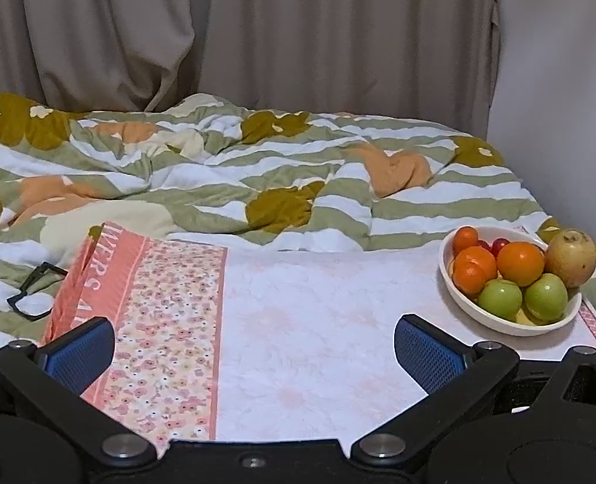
**is there a white bowl here**
Yes.

**Please report how much more distance separates the camera from the point at (307, 2) than from the point at (567, 272). Use cm. Reply in plain English.**
The point at (307, 2) sits 90.6 cm further back.

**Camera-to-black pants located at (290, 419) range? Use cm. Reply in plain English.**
I don't see the black pants anywhere in the frame.

**Can the camera see the striped blanket right now?**
Yes.

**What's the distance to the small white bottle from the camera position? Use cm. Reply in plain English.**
The camera can't see the small white bottle from here.

